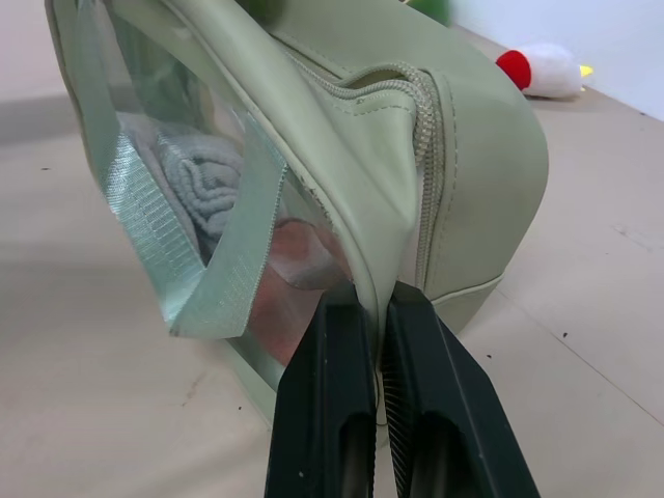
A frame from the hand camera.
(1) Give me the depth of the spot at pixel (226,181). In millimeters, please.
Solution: Around 186 millimeters.
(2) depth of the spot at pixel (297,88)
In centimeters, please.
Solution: The camera is 8.5 centimeters from the spot at pixel (297,88).
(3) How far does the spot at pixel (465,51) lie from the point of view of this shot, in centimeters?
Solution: Roughly 11.8 centimeters from the viewpoint.
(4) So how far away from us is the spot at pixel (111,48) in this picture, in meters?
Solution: 0.160 meters, roughly.
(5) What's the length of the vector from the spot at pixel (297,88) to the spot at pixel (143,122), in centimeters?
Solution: My estimate is 12.4 centimeters.
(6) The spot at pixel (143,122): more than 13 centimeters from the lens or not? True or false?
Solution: true
